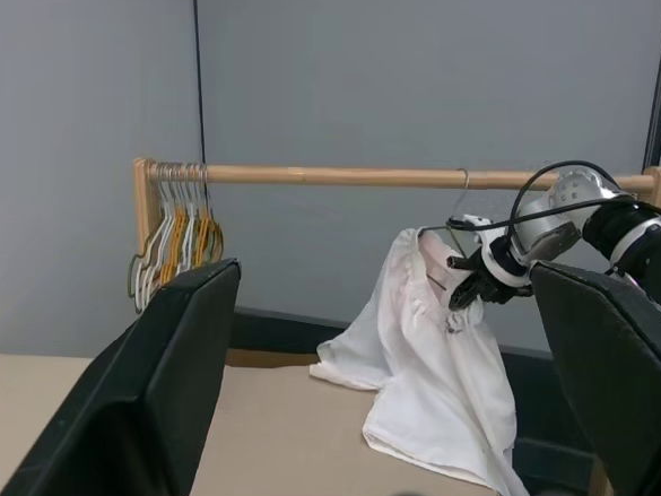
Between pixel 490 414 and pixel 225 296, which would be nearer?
pixel 225 296

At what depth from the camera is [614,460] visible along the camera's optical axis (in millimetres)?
72

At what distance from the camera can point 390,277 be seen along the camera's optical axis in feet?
2.155

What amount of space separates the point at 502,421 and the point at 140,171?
2.016 feet

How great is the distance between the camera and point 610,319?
0.074m

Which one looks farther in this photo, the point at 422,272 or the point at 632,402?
the point at 422,272

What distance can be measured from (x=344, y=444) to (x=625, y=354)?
52.6 centimetres

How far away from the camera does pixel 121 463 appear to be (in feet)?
0.213

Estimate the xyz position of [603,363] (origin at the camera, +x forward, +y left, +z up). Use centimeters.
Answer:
(7.5, -4.7, -2.0)

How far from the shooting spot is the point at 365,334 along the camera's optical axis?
0.693 metres

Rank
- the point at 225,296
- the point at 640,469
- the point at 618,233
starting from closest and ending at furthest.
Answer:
the point at 640,469, the point at 225,296, the point at 618,233

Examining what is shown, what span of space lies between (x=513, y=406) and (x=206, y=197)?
52.1 centimetres

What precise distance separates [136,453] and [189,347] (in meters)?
0.017

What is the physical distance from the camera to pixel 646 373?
6.5cm

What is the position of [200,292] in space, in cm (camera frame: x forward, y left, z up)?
(8.1, 2.4, -0.8)

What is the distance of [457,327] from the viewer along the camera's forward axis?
57.7 centimetres

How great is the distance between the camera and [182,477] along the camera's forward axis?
0.073 metres

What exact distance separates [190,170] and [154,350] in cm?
64.1

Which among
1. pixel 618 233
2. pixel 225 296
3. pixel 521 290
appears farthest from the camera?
pixel 521 290

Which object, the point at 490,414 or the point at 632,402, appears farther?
the point at 490,414

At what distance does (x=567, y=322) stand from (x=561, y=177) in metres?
0.423

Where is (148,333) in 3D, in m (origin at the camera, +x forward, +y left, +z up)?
(0.070, 0.029, -0.013)

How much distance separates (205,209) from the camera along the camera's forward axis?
2.293ft
